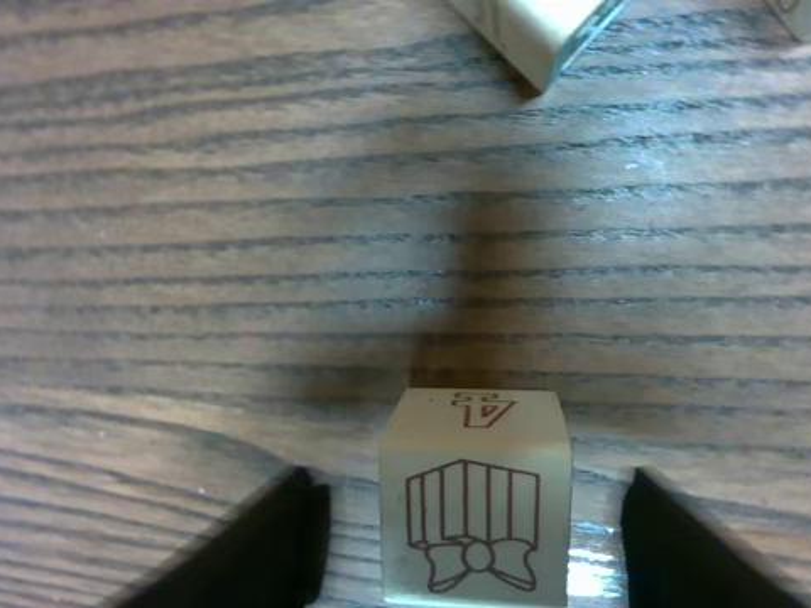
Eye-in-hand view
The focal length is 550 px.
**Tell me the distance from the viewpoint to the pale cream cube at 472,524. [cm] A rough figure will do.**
9 cm

